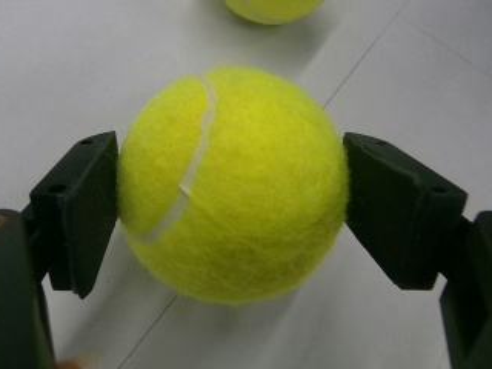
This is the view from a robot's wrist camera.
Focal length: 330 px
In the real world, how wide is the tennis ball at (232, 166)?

2.5in

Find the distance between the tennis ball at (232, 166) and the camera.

3.1in

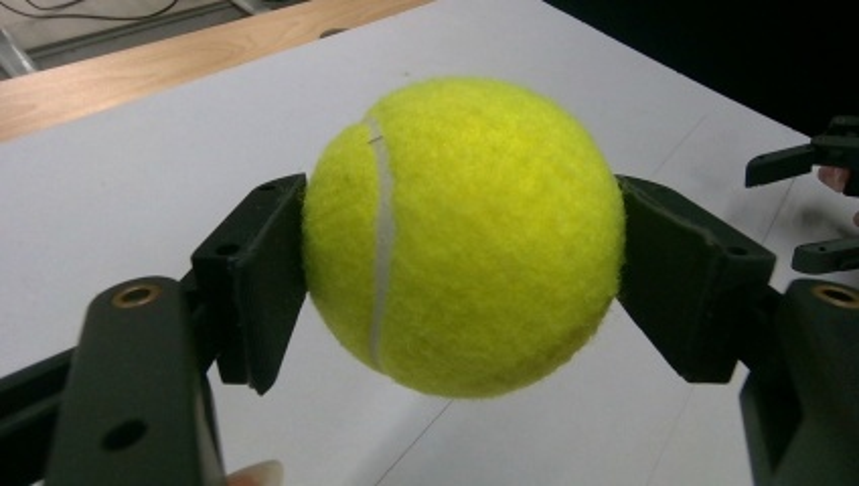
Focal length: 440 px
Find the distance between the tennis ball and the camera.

3.0in

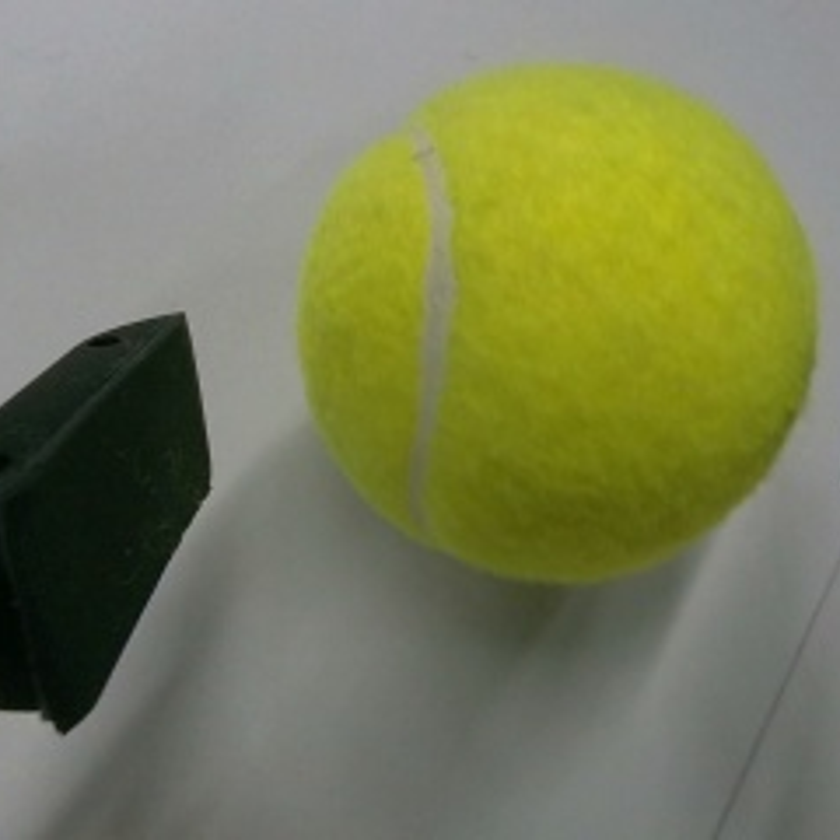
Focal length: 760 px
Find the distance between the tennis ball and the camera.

2.8in

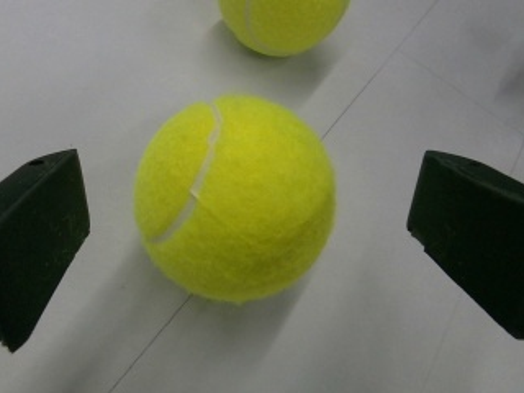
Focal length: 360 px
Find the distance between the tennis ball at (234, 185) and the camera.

3.5in

